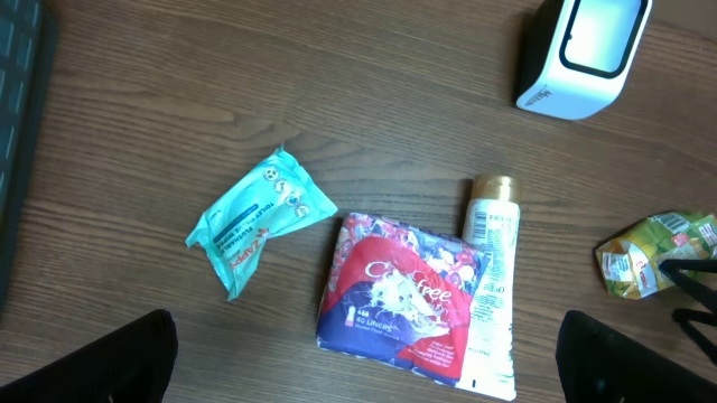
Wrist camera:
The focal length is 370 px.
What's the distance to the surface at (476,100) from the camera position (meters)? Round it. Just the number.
0.40
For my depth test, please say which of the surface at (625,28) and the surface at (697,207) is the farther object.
surface at (697,207)
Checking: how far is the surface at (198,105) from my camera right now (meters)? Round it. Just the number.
0.35
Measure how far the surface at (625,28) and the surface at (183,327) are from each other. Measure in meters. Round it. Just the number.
0.51
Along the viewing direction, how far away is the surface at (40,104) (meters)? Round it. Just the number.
0.33
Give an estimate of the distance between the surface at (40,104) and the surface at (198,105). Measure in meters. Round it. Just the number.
0.14
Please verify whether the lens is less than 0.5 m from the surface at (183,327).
Yes.
